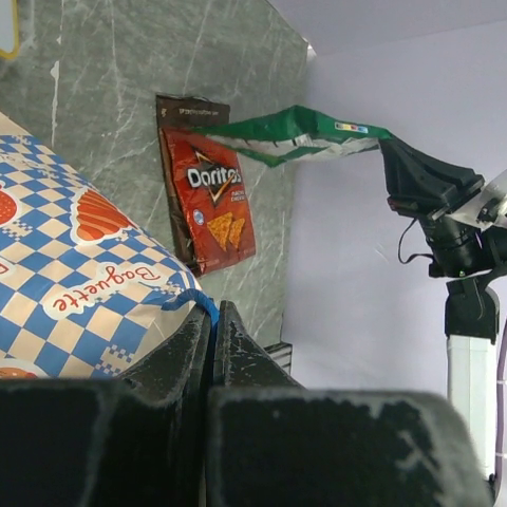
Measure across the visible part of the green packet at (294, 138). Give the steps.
Real size ≈ 7.7 cm
Edge pixels: (291, 107), (297, 160)
Size in pixels = √((297 - 291)² + (160 - 107)²) = 53 px
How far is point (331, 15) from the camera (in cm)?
83.0
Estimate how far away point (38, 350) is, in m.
0.166
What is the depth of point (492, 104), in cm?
77.7
